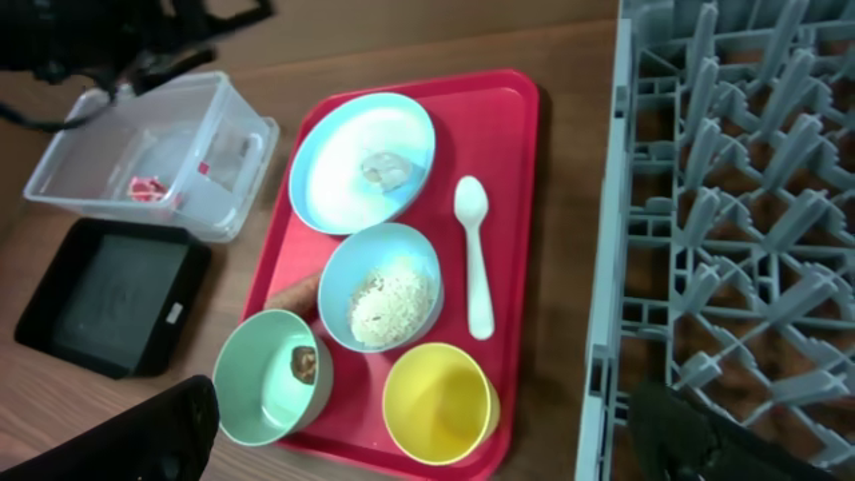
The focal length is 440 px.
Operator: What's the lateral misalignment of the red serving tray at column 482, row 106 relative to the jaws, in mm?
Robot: 63 millimeters right.
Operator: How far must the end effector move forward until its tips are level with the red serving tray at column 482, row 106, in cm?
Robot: Approx. 42.6 centimeters.
